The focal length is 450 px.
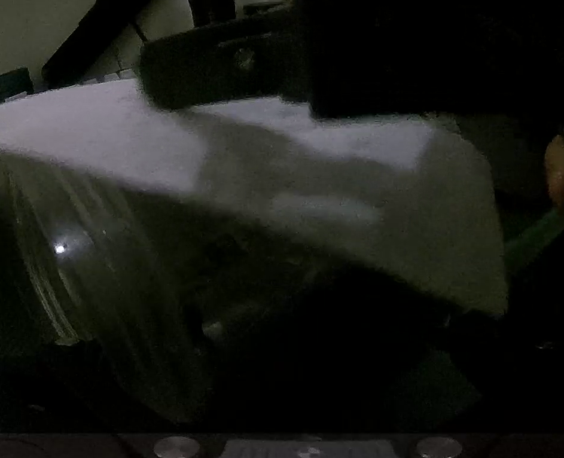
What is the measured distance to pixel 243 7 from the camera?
0.535 m

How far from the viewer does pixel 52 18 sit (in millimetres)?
524

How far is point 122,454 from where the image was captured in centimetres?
5.9

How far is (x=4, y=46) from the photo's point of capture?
1.649 feet

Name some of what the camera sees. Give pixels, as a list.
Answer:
- white cloth (313, 180)
- clear ribbed container (97, 251)

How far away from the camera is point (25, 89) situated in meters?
0.454

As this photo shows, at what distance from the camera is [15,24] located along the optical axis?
0.497m

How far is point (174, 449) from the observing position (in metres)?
0.061

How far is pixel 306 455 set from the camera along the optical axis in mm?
60
